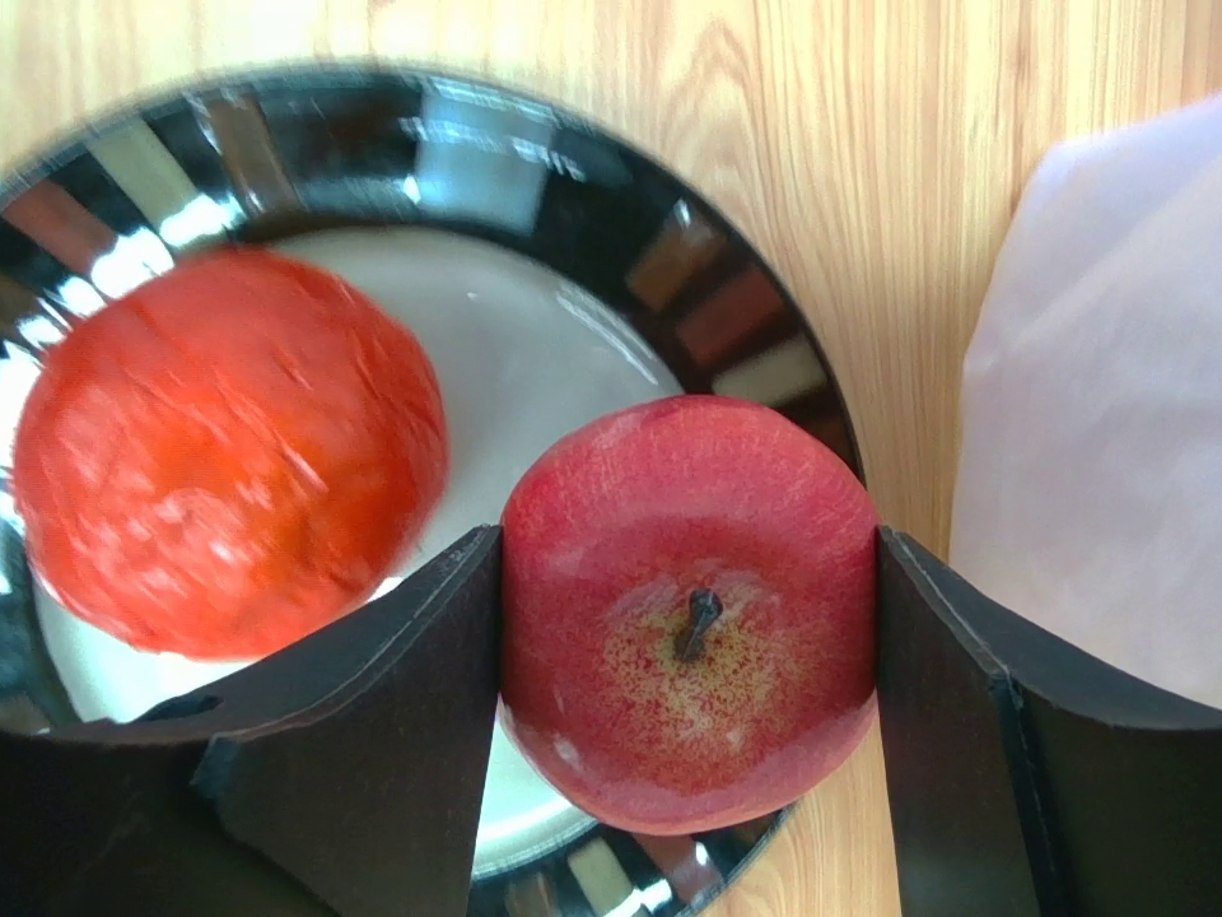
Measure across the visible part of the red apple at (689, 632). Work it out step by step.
Real span ≈ 6.9 cm
Edges: (689, 395), (689, 832)
Span in pixels = 832 − 395 = 437 px
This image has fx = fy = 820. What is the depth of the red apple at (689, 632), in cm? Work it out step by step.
Distance = focal length × real span ÷ span in pixels = 820 × 6.9 ÷ 437 = 12.9 cm
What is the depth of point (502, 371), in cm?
19.7
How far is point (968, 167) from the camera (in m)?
0.219
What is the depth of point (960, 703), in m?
0.090
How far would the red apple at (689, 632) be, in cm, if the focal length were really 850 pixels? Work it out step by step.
Distance = focal length × real span ÷ span in pixels = 850 × 6.9 ÷ 437 = 13.4 cm
